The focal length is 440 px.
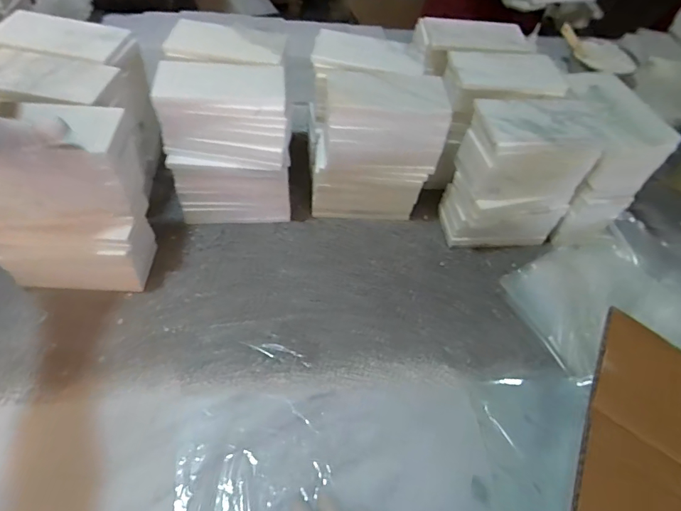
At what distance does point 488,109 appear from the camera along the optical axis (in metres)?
0.551

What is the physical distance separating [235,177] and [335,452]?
0.367 m

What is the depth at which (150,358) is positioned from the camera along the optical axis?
0.513m

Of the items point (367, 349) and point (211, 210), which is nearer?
point (367, 349)

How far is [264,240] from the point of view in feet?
2.120

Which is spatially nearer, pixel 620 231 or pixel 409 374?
pixel 409 374

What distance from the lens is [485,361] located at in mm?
559

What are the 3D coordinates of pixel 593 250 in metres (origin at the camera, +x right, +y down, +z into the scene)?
(0.391, -0.008, 0.685)

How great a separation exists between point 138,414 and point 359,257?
34.0 cm

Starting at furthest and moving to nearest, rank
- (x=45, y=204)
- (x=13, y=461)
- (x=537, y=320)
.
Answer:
(x=537, y=320) > (x=45, y=204) > (x=13, y=461)

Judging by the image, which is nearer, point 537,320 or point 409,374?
point 409,374

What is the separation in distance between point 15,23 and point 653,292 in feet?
2.983

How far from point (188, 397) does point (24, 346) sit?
20.6 centimetres

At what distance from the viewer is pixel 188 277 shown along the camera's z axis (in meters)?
0.593

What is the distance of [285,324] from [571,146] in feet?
1.391

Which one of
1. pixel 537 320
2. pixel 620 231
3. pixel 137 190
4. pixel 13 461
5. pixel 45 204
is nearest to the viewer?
pixel 13 461

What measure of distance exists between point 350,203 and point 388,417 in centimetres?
30.9

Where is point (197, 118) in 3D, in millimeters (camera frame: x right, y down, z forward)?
(-172, -165, 534)

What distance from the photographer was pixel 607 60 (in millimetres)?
1022

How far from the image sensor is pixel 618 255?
0.665 m

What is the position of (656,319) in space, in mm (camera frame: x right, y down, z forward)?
(409, 82, 575)

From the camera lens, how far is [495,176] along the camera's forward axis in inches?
22.32

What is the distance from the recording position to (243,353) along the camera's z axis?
533 mm
